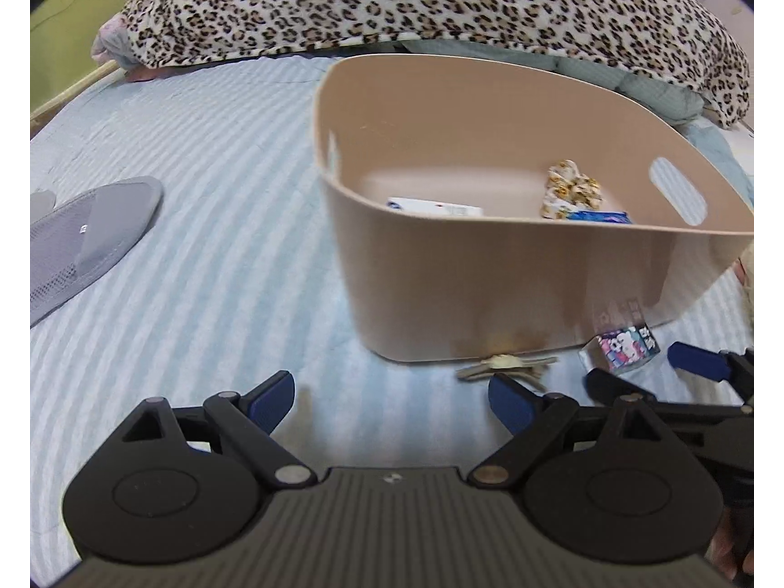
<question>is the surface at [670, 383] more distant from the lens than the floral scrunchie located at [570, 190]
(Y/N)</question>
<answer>N</answer>
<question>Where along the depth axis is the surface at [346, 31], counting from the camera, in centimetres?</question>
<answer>about 44.3 cm</answer>
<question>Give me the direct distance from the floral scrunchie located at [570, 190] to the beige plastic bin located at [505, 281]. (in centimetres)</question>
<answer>about 22.3 cm</answer>
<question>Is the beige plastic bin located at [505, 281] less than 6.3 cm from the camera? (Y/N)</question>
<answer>N</answer>
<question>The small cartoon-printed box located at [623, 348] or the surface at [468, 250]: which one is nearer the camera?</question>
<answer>the surface at [468, 250]</answer>
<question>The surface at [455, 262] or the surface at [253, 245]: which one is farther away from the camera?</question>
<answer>the surface at [253, 245]</answer>
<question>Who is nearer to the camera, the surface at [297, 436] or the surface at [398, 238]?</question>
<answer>the surface at [398, 238]</answer>
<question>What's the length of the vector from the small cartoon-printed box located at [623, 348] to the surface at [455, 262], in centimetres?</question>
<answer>about 13.7 cm</answer>
